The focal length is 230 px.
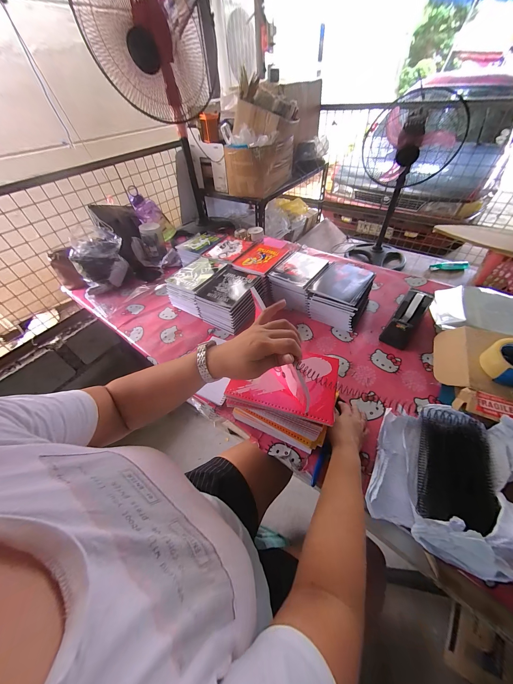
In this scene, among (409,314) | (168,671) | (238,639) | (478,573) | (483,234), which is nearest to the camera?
(168,671)

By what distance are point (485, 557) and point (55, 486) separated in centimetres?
59.5

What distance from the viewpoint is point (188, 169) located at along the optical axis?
129.0cm

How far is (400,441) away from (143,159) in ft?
4.97

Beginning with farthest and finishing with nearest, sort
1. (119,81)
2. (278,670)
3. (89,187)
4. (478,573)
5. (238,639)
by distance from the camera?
(89,187) → (119,81) → (478,573) → (238,639) → (278,670)

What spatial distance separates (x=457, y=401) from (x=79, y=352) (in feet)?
4.95

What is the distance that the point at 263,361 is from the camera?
0.30m

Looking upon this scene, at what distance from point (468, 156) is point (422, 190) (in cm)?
57.6

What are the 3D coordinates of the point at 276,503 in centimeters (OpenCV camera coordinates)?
(9.3, 75.6, 108.1)

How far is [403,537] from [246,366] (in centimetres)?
45.2

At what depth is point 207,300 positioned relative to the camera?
76.1cm

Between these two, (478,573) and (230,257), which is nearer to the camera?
(478,573)

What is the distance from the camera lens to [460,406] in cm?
53.1

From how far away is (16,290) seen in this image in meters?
0.94

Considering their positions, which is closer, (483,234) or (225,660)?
(225,660)

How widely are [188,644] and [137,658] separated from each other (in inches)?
1.40

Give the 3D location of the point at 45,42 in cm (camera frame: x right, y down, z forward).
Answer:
(-131.7, -186.5, 143.9)

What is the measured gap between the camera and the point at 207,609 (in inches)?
7.30

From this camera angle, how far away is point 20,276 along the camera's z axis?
3.061 feet

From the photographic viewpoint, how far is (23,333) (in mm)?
1005

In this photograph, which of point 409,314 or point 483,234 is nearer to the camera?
point 409,314

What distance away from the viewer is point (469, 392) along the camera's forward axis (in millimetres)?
537

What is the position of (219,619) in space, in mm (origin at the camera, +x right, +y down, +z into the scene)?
(-30, 227, 189)
